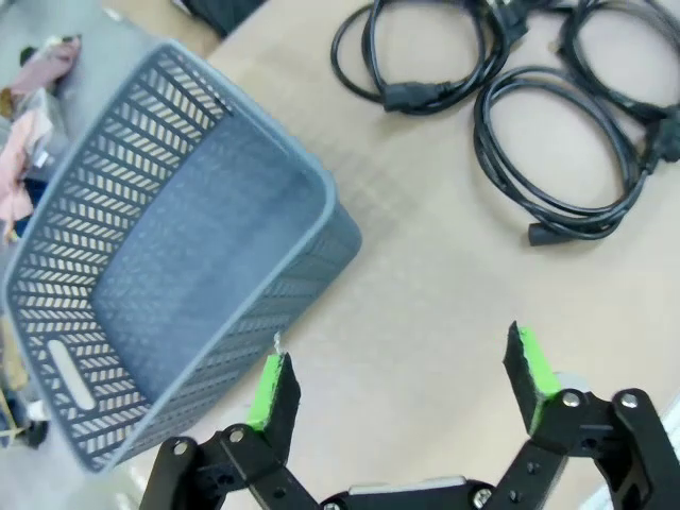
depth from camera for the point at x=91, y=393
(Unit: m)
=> 0.302 meters
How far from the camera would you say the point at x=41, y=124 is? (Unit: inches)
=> 62.3 inches
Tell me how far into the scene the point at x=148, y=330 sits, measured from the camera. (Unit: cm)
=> 36.7 centimeters
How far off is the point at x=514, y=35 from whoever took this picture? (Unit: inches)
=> 11.2 inches
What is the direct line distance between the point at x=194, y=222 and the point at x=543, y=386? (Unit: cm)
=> 34.3 centimeters
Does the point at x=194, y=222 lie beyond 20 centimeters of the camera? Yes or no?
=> Yes
